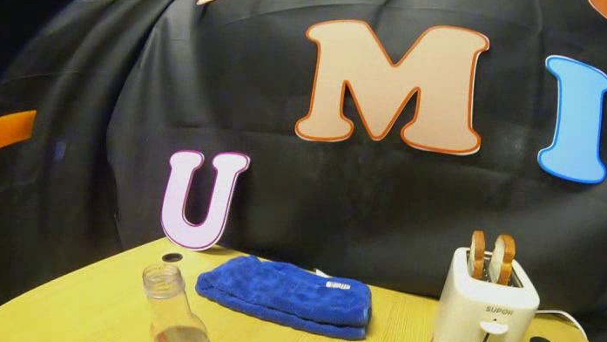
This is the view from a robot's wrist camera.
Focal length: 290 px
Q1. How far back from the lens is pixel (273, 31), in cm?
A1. approx. 63.0 cm

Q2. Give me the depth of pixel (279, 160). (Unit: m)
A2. approx. 0.640 m

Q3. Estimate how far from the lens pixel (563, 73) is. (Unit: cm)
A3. approx. 36.1 cm

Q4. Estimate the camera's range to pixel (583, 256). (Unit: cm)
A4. approx. 31.7 cm

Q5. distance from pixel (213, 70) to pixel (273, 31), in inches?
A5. approx. 8.3 in

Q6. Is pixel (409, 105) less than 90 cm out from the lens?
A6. yes

